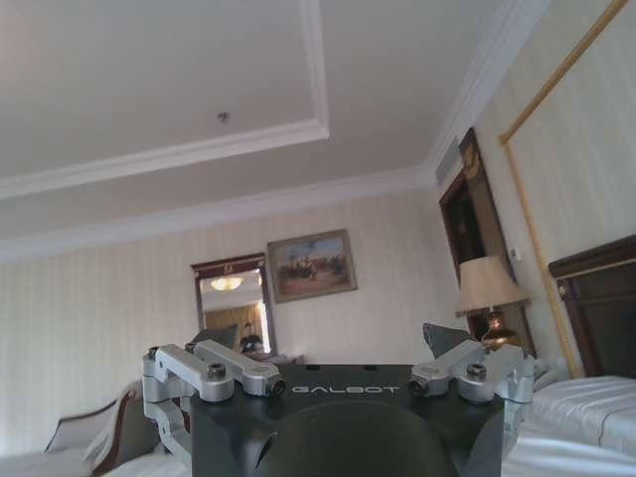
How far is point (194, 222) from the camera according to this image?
3.928m

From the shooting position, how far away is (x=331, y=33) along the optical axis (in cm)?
196.8

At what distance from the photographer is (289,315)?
3.654 meters

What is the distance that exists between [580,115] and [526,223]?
713mm

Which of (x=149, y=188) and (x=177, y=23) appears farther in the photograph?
(x=149, y=188)

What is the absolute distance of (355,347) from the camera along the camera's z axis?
11.629 feet

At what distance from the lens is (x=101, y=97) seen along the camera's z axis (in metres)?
2.312

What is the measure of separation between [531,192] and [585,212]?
441 mm

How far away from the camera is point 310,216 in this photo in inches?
151.93

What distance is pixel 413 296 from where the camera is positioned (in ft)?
11.830

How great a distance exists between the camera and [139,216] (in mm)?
3910

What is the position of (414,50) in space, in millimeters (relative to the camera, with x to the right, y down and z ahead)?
(574, -1089, 2199)

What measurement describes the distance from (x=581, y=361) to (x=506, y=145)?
121.6 centimetres

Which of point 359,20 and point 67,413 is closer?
point 359,20

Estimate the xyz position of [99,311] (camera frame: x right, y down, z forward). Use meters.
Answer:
(-2.092, 0.682, 3.789)

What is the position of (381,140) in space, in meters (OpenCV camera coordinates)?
(0.554, -0.835, 3.210)

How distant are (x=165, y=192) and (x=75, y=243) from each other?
4.290ft

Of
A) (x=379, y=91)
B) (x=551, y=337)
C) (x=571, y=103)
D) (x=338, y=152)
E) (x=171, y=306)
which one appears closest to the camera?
(x=571, y=103)

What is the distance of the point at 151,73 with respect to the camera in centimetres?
217.7

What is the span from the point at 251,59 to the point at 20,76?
122.4cm

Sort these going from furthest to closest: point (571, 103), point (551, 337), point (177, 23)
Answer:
point (551, 337)
point (177, 23)
point (571, 103)

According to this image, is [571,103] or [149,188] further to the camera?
[149,188]

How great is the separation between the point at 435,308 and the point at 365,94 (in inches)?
80.02
